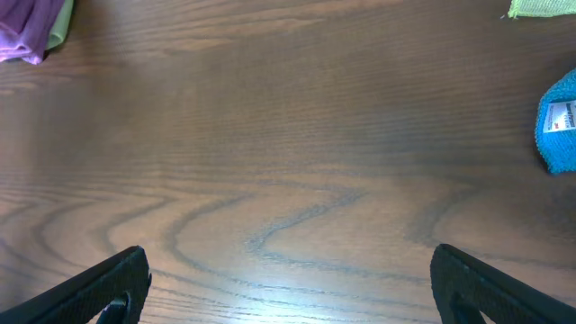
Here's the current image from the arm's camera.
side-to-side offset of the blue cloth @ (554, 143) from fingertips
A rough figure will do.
right 0.19 m
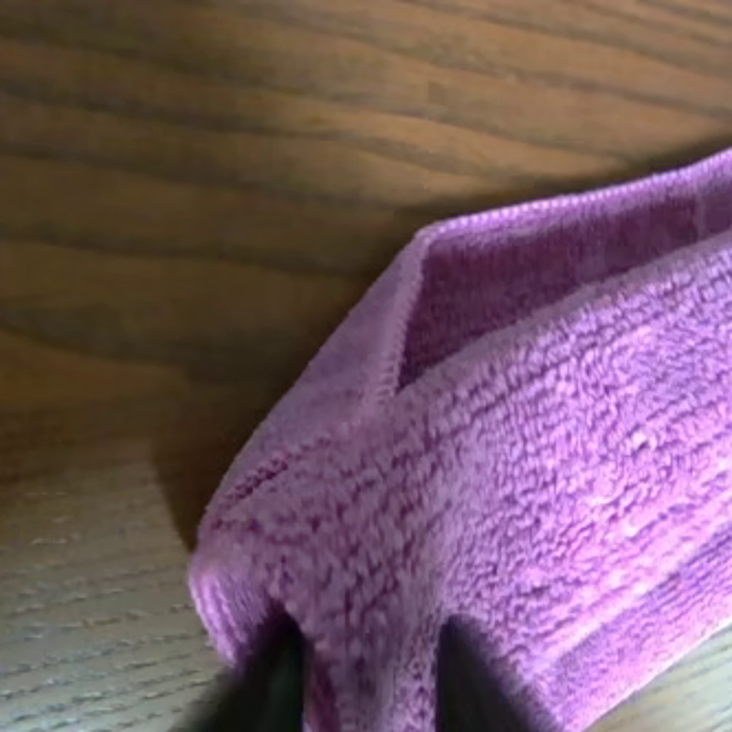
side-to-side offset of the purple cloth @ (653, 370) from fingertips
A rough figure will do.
right 0.05 m
